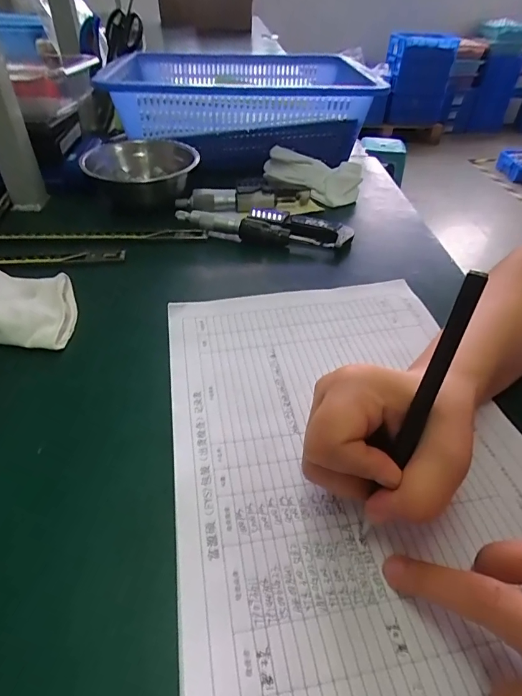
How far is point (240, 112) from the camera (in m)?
0.530
